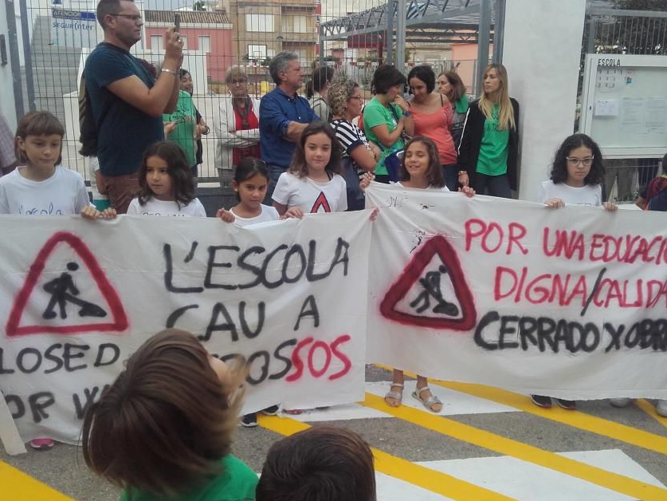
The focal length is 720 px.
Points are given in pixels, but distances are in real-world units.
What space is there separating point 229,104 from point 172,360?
17.1 ft

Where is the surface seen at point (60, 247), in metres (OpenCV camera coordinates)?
(-1.37, -0.01, 3.63)

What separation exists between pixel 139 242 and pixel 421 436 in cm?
185

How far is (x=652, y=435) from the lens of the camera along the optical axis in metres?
4.05

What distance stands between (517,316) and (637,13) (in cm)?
437

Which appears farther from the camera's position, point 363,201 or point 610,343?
point 363,201

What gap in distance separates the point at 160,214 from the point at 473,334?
6.44 feet

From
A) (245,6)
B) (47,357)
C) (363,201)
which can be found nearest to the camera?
(47,357)

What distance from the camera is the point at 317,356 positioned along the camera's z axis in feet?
13.5

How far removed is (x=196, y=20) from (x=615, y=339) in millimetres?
4461

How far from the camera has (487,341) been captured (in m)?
4.32

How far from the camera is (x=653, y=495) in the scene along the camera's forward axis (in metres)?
3.41

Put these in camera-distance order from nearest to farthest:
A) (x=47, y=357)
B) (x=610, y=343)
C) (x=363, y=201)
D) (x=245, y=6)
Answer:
(x=47, y=357)
(x=610, y=343)
(x=363, y=201)
(x=245, y=6)

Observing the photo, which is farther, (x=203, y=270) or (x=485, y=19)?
(x=485, y=19)

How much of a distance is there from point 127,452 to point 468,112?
5267 mm

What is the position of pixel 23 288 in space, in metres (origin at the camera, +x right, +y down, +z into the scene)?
(-1.54, 0.19, 3.59)

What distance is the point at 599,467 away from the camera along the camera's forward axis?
12.0 ft

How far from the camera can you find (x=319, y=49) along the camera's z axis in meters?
7.22

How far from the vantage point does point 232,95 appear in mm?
6459

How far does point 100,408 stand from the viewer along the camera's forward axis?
1548 mm

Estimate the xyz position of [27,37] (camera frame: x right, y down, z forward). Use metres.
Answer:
(-2.62, -1.82, 6.20)

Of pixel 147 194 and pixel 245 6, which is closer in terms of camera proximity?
pixel 147 194

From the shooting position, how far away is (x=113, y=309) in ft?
12.2
